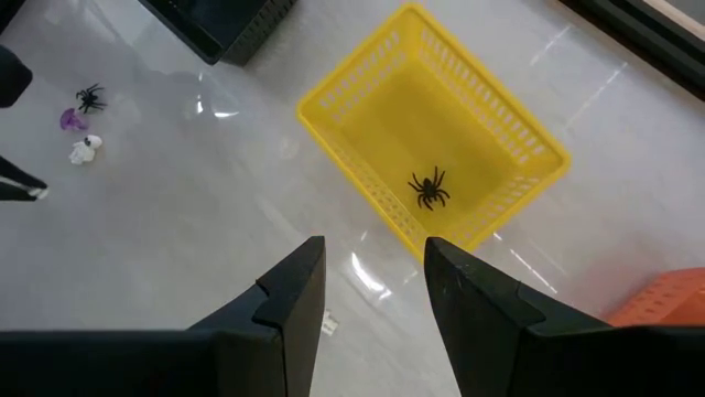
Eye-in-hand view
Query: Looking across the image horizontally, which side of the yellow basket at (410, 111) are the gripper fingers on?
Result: left
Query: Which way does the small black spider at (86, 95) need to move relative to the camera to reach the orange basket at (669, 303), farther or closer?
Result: closer
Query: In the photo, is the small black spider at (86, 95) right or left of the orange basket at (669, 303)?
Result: left
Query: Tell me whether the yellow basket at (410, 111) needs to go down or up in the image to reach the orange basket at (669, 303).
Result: down
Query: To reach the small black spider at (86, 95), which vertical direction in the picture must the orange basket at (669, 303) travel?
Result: up
